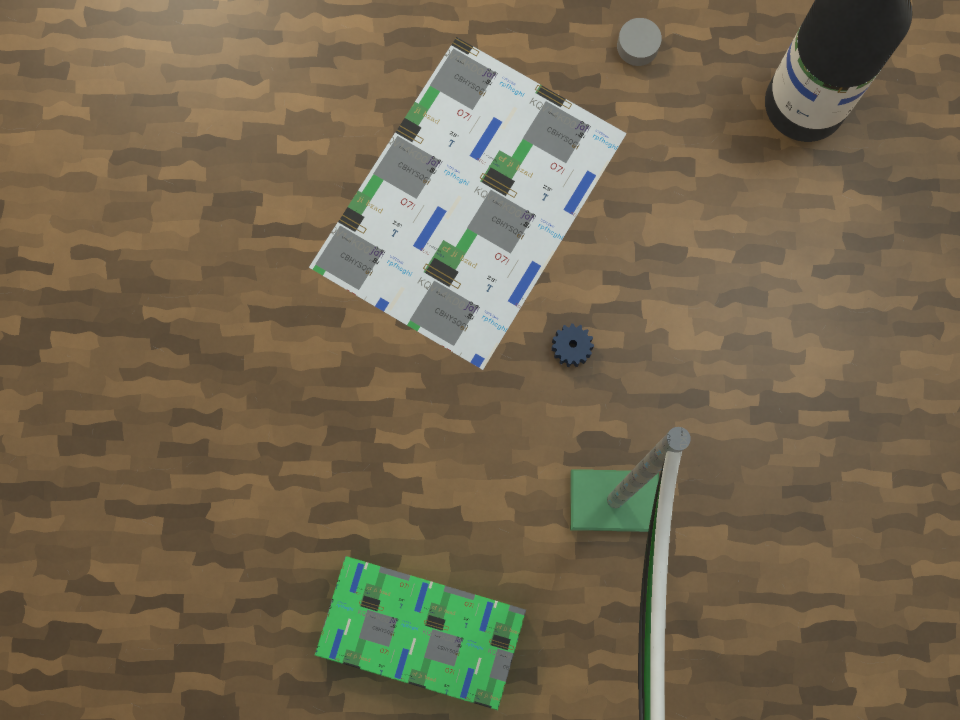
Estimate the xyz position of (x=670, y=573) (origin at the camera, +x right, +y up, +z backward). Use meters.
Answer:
(0.190, -0.213, -1.491)

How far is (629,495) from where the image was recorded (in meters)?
1.37

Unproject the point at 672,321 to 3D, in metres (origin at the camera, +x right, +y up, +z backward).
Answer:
(0.199, 0.040, -1.541)

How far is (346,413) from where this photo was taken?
1518 mm

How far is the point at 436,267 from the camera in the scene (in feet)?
5.08

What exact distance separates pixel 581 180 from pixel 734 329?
22.3 cm

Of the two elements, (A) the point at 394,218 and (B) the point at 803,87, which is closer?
(B) the point at 803,87

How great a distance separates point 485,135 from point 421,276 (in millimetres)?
167

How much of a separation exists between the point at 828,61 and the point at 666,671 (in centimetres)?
60.7

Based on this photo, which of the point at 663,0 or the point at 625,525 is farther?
the point at 663,0

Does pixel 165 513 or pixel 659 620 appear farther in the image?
pixel 165 513

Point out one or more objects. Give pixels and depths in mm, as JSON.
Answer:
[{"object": "cylinder", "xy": [639, 41], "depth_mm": 1576}, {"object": "gear", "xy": [576, 339], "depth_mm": 1518}]

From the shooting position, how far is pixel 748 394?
5.012 feet

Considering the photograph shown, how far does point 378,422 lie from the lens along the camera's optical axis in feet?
4.97

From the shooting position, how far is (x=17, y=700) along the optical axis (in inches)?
57.41

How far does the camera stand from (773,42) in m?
1.60

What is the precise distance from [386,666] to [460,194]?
491 millimetres

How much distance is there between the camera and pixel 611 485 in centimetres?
149.2
